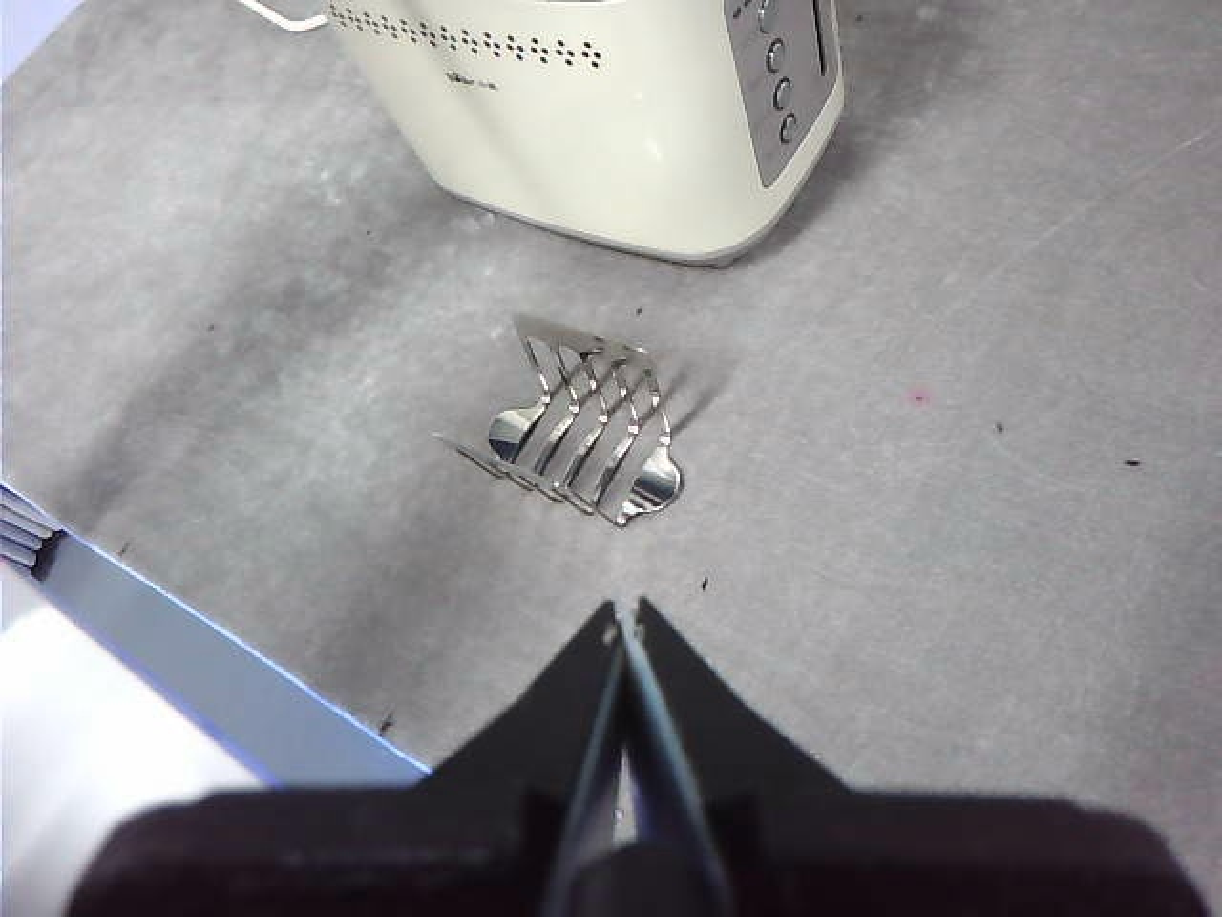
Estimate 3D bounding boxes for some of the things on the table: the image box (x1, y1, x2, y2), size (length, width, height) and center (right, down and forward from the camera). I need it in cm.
- metal toast rack: [435, 317, 682, 527], [12.4, 8.4, 2.9], [-1.8, -2.3, 43.6] cm

